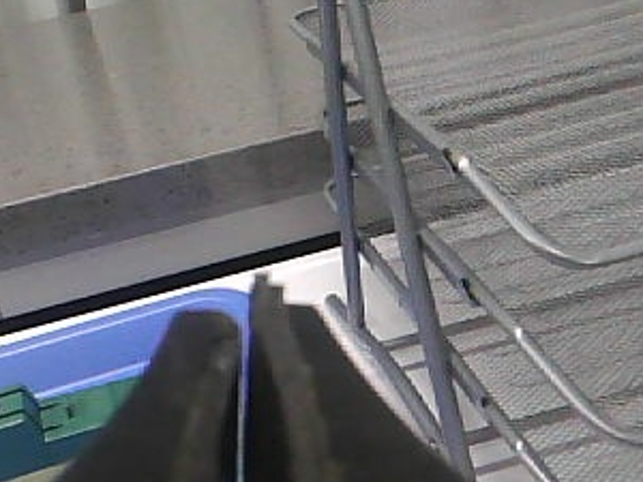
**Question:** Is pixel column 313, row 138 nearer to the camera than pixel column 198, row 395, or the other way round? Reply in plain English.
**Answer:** Pixel column 198, row 395, I think.

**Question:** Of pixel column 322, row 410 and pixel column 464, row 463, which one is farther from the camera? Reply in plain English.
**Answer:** Looks like pixel column 464, row 463.

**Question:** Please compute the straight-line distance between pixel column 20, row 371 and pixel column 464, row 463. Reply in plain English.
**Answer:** 293 millimeters

